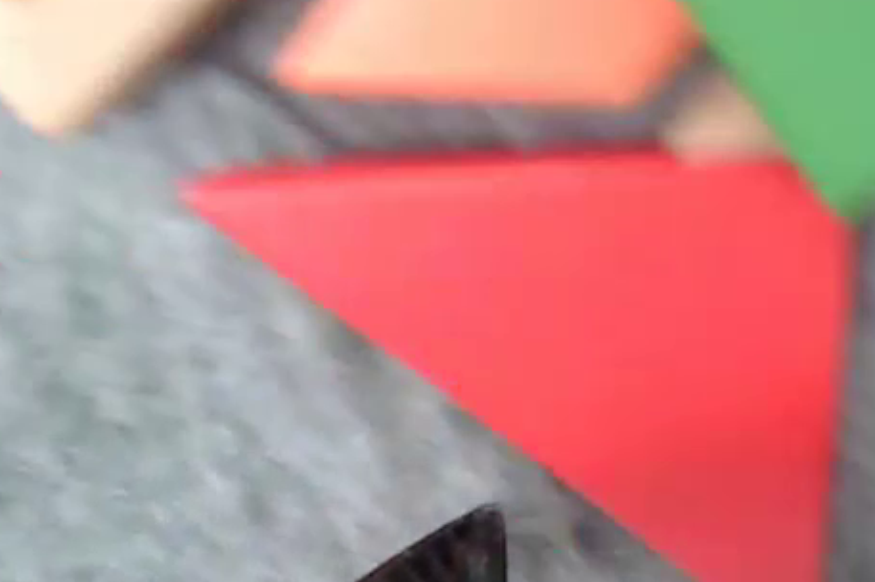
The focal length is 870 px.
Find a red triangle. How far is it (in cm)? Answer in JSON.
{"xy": [636, 313], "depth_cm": 9.7}
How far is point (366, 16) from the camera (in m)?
0.08
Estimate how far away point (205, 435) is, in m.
0.12
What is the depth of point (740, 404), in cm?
10.2
